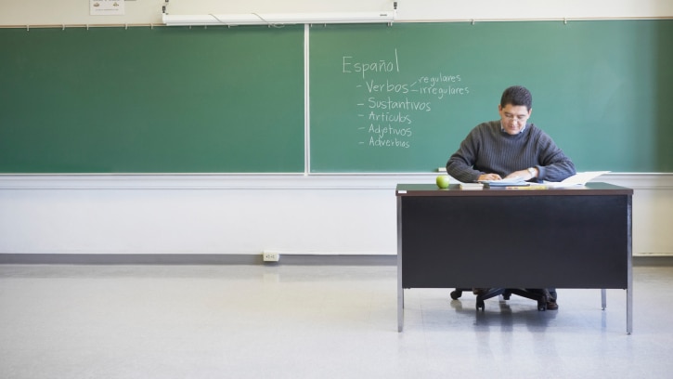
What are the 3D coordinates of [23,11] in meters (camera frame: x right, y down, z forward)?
(-2.75, -1.56, 6.62)

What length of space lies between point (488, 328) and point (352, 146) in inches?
100

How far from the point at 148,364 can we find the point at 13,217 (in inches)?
147

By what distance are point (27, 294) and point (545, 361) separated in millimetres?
3713

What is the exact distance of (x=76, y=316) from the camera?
4.78 metres

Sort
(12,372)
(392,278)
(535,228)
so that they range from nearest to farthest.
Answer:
1. (12,372)
2. (535,228)
3. (392,278)

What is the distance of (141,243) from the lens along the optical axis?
6754mm

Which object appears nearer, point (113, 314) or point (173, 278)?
point (113, 314)

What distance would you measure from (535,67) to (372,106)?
4.61ft

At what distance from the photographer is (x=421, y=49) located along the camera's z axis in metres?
6.39

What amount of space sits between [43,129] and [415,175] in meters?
3.32

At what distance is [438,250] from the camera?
431 cm

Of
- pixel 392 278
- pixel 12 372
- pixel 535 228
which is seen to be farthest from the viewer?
pixel 392 278

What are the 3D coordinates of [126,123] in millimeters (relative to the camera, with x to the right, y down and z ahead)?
(-1852, -586, 6648)

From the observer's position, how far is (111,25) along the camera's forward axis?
259 inches

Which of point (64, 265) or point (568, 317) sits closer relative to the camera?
point (568, 317)

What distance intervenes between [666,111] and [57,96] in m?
5.26

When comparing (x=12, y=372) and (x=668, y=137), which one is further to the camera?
(x=668, y=137)

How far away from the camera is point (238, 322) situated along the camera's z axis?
4.56m

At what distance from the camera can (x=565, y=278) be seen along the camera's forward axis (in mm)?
4242

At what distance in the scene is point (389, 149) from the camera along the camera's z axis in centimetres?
647

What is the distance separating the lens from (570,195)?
165 inches

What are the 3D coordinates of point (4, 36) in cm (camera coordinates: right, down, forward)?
(-294, -135, 667)
